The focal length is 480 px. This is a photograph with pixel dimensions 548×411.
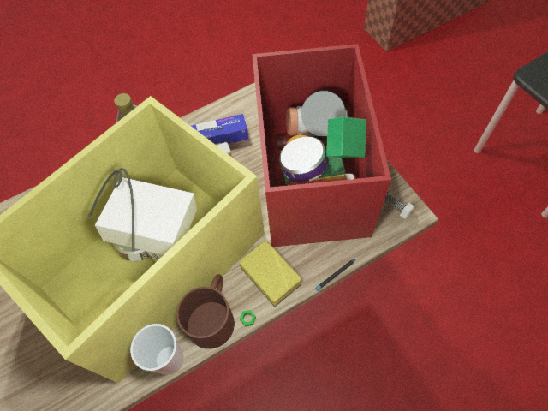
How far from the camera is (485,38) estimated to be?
7.856ft

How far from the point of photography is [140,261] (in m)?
0.938

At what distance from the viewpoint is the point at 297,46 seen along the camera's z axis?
241.8 cm

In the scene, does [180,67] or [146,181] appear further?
[180,67]

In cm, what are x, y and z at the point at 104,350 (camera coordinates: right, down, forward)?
(-25.5, 21.7, 71.4)

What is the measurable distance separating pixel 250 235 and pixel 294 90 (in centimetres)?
31.5

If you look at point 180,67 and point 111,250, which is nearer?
point 111,250

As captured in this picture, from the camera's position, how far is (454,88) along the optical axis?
2.249 meters

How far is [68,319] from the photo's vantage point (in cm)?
87.1

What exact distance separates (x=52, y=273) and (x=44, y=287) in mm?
31

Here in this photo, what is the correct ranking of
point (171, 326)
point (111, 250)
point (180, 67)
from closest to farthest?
1. point (171, 326)
2. point (111, 250)
3. point (180, 67)

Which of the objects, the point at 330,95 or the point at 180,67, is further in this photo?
the point at 180,67

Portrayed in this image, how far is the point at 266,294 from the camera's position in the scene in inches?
34.32

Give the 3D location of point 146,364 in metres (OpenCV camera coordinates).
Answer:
(-0.210, 0.262, 0.786)

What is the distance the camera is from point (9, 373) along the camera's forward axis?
2.787ft

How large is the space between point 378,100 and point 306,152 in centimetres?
151.0

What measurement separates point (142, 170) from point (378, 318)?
1.139 metres

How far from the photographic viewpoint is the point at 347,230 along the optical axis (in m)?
0.908

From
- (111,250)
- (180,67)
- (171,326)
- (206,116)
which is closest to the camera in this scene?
(171,326)

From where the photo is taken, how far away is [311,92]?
0.989 meters

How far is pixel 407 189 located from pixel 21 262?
2.457ft

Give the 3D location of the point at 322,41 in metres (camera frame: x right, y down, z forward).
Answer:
(0.247, -0.836, 2.428)

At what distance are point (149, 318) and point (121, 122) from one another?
337 millimetres
